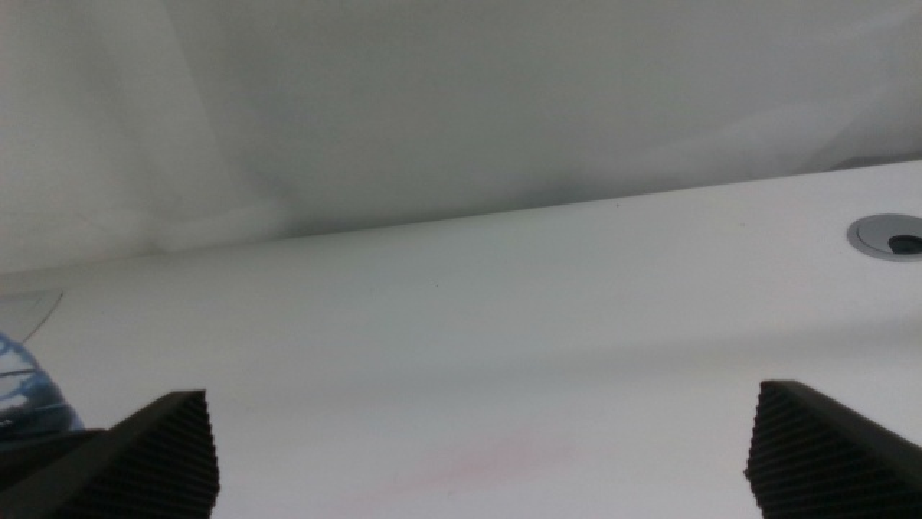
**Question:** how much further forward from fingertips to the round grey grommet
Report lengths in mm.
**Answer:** 311 millimetres.

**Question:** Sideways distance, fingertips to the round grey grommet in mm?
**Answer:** 270 millimetres to the right.

